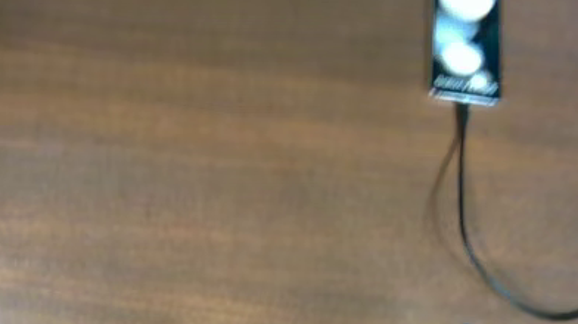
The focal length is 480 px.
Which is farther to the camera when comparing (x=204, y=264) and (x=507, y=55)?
(x=507, y=55)

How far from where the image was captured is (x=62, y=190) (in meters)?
0.410

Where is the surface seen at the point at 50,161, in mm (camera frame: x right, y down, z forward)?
(-218, -1, 416)

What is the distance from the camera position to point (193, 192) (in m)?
0.429

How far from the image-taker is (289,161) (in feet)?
1.482

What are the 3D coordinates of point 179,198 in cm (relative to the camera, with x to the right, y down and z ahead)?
(-10.0, 3.3, 42.5)

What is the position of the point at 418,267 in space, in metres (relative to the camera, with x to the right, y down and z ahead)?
(0.113, 0.095, 0.442)

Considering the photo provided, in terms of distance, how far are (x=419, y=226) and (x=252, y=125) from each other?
0.179 metres

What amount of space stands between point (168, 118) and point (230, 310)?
185 mm

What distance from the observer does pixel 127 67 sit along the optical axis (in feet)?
1.488

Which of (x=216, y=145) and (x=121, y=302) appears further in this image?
(x=216, y=145)

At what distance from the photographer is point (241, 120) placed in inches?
17.94

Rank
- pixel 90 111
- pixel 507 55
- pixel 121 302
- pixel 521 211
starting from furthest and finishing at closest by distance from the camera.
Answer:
pixel 507 55 → pixel 521 211 → pixel 90 111 → pixel 121 302

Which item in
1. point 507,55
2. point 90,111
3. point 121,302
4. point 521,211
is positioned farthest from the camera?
point 507,55

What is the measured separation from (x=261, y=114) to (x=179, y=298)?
0.186 meters

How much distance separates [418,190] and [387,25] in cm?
17.4

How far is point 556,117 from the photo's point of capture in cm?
50.7

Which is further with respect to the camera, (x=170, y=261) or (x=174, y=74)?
(x=174, y=74)

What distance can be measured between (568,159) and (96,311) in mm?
462

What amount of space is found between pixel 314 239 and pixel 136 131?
192 mm

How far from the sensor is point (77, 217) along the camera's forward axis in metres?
0.405

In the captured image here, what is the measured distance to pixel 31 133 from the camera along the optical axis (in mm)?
420

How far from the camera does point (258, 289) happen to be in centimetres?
41.4
